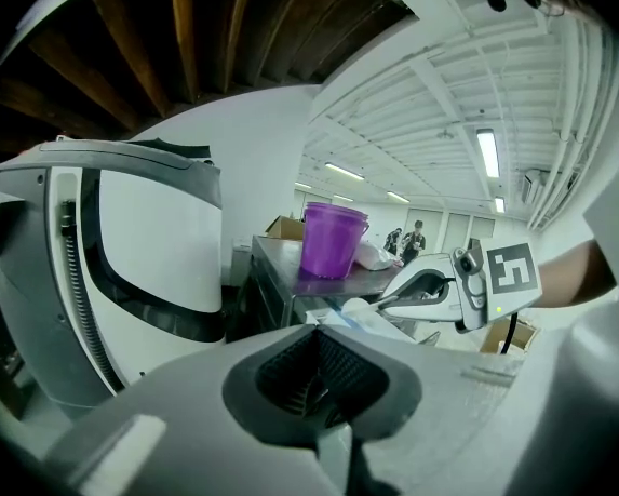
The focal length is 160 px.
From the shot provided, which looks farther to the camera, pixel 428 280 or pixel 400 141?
pixel 400 141

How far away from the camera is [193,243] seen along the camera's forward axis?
0.310 metres

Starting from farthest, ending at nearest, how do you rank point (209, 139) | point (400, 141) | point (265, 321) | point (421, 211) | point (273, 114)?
point (421, 211) > point (400, 141) > point (273, 114) > point (209, 139) > point (265, 321)

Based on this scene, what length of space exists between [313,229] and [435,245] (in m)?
6.119

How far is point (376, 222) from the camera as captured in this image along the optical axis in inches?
234.31

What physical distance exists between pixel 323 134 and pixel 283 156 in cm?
169.2

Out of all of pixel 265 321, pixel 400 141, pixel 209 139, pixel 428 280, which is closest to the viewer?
pixel 428 280

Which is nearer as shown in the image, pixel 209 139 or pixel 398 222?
pixel 209 139

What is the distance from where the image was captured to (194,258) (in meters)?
0.319

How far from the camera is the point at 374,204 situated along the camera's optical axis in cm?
596.2

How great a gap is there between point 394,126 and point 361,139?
72.3 cm

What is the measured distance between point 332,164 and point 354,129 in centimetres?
121.8

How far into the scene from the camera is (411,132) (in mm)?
1940

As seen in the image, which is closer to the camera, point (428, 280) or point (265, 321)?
point (428, 280)

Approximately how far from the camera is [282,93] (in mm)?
1288

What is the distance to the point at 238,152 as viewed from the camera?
1313 millimetres

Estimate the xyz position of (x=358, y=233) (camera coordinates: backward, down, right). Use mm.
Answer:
(-378, -33, 116)

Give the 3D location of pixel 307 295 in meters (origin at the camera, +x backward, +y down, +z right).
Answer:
(-0.279, 0.083, -0.004)

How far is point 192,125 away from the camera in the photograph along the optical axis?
3.307 feet

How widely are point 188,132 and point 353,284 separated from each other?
65.67 inches

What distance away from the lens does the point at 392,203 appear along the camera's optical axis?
219.57 inches

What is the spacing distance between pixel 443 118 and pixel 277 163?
2.180m

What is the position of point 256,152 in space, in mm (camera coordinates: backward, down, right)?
(-1405, -920, -516)
